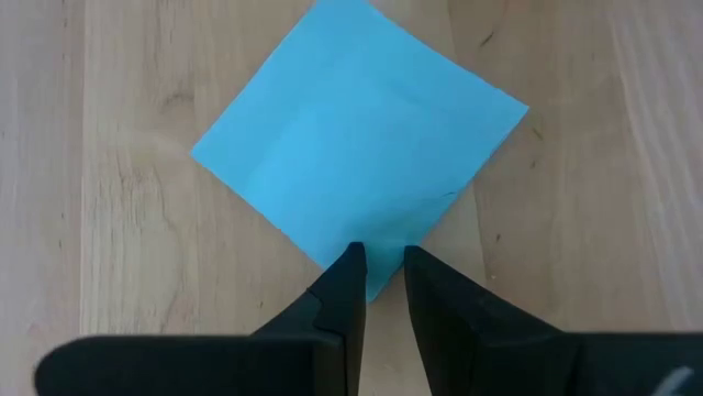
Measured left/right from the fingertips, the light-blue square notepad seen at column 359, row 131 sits 0.008 m to the left.
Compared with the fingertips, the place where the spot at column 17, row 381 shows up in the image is lower.
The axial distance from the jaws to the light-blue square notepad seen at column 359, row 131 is 0.008 m.
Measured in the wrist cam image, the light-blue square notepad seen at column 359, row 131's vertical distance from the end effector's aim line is 0.039 m up.
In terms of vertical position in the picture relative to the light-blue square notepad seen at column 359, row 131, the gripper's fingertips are further down.
